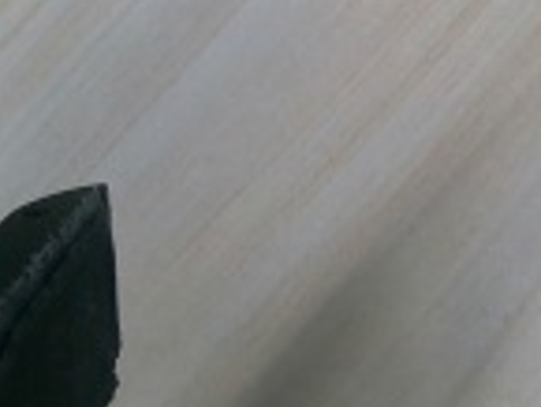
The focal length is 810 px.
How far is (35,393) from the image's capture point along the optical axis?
0.078 m

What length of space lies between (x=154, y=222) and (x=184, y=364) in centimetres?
2.8

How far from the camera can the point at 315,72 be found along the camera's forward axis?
0.547 feet

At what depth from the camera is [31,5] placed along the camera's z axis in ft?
0.561

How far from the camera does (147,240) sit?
0.161m

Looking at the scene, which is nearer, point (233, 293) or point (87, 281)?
point (87, 281)

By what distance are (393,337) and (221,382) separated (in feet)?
0.111

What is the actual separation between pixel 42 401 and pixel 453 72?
11.5cm

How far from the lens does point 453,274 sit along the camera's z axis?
158 millimetres

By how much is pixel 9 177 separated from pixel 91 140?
0.018m

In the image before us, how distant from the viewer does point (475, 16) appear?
16.9 cm

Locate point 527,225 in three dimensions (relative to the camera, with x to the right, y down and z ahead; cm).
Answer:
(5.2, 0.4, 16.0)

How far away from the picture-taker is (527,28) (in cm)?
16.8

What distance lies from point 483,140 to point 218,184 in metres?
0.055

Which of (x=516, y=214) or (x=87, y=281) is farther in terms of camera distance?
(x=516, y=214)

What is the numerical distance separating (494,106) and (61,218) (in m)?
0.103

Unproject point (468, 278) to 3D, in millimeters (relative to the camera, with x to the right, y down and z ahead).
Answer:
(39, 15, 158)

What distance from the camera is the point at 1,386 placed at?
7.1 cm

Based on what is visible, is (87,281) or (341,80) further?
(341,80)

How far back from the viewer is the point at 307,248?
160mm

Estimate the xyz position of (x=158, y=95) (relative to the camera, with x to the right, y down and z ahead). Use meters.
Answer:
(-0.023, -0.022, 0.167)
